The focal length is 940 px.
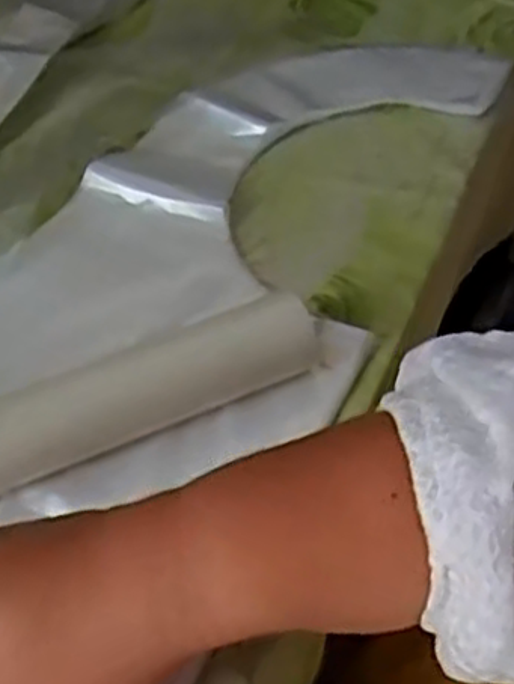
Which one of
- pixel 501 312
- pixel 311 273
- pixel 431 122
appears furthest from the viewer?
pixel 501 312

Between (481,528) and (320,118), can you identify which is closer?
(481,528)

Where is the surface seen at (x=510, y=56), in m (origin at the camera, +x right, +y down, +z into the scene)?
(0.166, -0.187, 0.611)

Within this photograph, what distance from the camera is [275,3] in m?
0.653

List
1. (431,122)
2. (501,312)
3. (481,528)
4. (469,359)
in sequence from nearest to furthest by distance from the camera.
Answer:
1. (481,528)
2. (469,359)
3. (431,122)
4. (501,312)

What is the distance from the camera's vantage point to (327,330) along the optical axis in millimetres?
470

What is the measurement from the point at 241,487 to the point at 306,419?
0.463 feet

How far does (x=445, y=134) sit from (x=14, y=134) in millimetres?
265

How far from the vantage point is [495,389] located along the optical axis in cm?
30.1

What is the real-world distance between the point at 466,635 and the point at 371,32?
450 mm

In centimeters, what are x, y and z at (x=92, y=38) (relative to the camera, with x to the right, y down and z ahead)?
(-11.2, -20.7, 63.6)

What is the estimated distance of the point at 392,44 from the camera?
2.041ft

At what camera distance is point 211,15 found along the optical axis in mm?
643

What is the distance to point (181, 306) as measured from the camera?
0.478 meters

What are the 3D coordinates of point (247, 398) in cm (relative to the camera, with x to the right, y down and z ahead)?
(-0.4, 2.6, 44.0)

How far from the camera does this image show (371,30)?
63.4cm

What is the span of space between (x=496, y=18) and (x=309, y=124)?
16.8cm

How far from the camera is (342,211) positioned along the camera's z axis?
530 mm

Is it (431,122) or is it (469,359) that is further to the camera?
(431,122)

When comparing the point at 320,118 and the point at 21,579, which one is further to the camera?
the point at 320,118

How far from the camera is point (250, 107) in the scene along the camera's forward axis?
0.577m

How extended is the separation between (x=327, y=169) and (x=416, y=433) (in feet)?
0.897

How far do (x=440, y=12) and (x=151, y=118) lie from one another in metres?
0.219
